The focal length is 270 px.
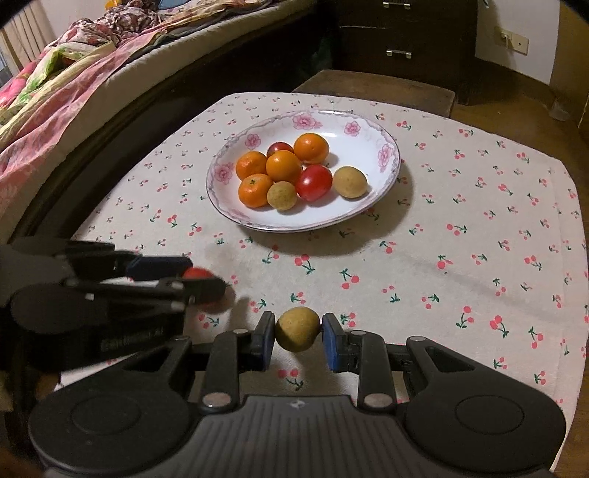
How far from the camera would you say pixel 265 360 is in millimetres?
97

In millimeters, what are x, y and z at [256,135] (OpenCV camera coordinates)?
(-47, -140, 297)

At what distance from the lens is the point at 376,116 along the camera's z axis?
1.035 feet

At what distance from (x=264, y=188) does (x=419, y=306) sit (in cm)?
16.3

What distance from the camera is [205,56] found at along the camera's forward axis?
0.441 metres

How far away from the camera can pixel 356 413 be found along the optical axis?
51 millimetres

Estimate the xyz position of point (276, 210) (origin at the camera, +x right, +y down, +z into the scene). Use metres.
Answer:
(-0.019, -0.041, 0.248)

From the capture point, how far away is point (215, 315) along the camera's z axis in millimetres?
210

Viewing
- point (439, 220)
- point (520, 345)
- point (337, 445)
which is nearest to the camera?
point (337, 445)

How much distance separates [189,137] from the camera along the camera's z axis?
1.238ft

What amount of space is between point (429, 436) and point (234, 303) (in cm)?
18.8

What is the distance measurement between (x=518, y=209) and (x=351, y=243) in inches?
7.13

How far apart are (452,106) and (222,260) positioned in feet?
1.384

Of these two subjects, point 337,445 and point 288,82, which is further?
point 288,82

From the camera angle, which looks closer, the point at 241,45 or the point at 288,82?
the point at 241,45

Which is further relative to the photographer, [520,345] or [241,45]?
[241,45]

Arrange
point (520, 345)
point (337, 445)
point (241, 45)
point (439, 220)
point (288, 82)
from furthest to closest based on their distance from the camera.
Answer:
point (288, 82)
point (241, 45)
point (439, 220)
point (520, 345)
point (337, 445)

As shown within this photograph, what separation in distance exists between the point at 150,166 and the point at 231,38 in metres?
0.391

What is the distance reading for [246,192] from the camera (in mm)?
241

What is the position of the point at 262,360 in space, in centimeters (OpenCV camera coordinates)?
(-1.3, 3.9, 9.5)

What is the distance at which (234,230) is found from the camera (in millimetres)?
254

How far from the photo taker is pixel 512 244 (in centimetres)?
18.8

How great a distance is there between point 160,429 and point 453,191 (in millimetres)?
281
